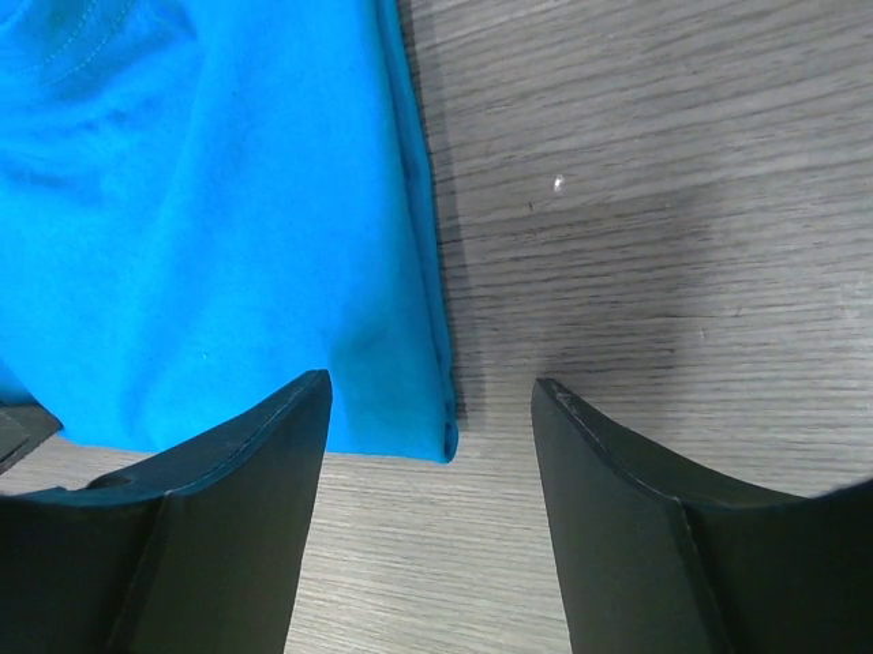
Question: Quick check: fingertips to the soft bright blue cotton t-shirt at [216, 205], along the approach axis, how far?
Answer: It's 4.3 cm.

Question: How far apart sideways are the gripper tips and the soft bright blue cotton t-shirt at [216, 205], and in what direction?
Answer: Should be 6.2 cm left.

